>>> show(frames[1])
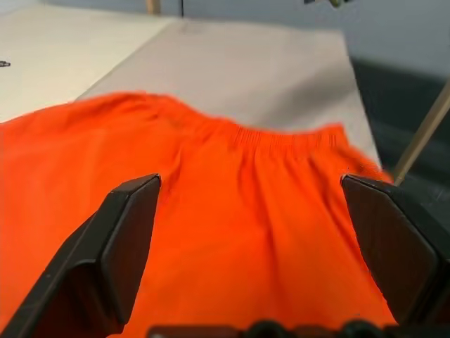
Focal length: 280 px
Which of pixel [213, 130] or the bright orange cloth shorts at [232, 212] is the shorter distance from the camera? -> the bright orange cloth shorts at [232, 212]
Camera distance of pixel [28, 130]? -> 26.4 cm
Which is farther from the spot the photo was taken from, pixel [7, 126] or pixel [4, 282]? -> pixel [7, 126]
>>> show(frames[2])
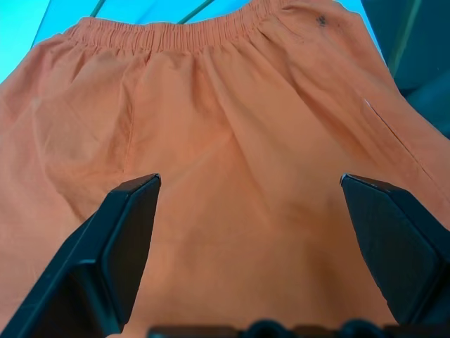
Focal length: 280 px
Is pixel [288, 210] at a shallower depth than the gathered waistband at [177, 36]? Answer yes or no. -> yes
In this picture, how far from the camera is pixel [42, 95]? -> 20.8 cm
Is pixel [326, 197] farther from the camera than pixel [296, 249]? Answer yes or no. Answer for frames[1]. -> yes
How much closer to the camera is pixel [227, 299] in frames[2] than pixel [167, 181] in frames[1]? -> 9.3 cm
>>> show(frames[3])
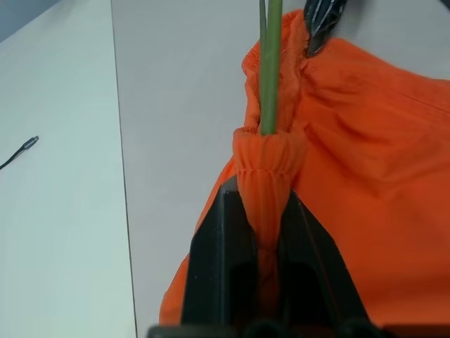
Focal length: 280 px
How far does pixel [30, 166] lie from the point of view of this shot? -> 42.5 cm
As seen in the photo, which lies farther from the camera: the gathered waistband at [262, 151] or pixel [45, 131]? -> pixel [45, 131]
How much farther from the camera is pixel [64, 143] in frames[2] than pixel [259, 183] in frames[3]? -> 11.7 cm
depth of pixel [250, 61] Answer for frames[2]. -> 18.8 cm
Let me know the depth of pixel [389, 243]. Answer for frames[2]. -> 7.7 cm
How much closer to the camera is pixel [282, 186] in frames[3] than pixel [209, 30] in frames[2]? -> 14.7 cm
